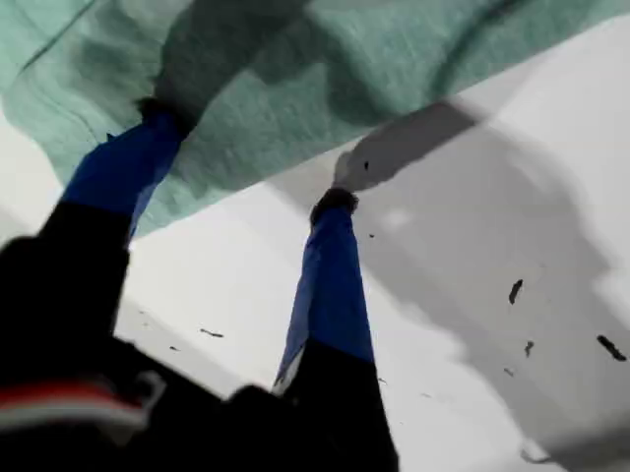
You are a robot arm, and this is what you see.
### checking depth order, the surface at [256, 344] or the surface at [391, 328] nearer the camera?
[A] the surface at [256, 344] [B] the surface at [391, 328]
[B] the surface at [391, 328]

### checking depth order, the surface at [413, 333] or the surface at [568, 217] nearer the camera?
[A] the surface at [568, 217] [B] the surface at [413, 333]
[A] the surface at [568, 217]

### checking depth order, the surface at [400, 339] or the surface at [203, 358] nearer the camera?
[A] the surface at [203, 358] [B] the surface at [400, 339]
[B] the surface at [400, 339]

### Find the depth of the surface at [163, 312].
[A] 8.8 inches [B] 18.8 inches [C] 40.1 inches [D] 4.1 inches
[A] 8.8 inches

